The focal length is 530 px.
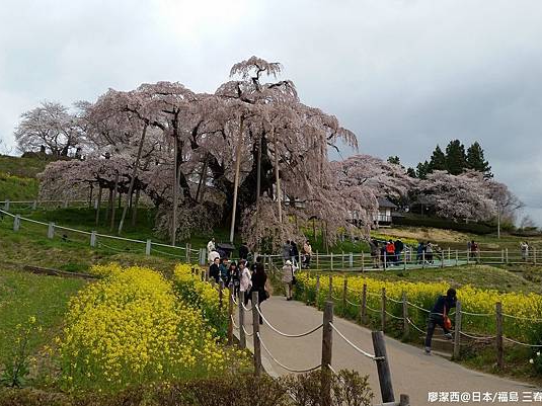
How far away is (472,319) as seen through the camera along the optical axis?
39.2 feet

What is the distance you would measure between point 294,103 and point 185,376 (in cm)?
2533

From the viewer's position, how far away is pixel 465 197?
71377 mm

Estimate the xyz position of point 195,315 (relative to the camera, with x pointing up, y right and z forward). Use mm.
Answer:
(-2234, -1510, 10485)

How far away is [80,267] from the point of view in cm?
2245

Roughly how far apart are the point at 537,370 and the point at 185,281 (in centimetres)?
996

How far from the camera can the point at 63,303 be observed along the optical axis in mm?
13911

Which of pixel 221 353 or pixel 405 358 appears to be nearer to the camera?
pixel 221 353

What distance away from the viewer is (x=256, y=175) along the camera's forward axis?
32.6m

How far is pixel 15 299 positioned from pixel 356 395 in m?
12.6

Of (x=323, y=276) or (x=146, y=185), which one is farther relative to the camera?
(x=146, y=185)

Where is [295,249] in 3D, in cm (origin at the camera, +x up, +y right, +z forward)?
(-231, 121, 2619)

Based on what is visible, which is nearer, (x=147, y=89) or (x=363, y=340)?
(x=363, y=340)

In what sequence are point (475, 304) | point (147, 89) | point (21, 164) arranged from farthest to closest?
1. point (21, 164)
2. point (147, 89)
3. point (475, 304)

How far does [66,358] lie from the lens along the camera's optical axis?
6.65 meters

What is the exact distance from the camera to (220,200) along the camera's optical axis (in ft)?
116

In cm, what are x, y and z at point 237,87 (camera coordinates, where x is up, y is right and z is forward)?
(667, -193, 3048)

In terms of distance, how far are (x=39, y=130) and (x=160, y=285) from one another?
59121 millimetres

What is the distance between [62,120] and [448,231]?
4911 cm

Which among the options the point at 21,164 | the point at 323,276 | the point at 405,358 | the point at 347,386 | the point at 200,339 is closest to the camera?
the point at 347,386

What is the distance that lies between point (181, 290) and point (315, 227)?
2146 cm

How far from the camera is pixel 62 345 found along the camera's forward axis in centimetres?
654

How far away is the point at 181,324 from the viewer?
9.61 metres
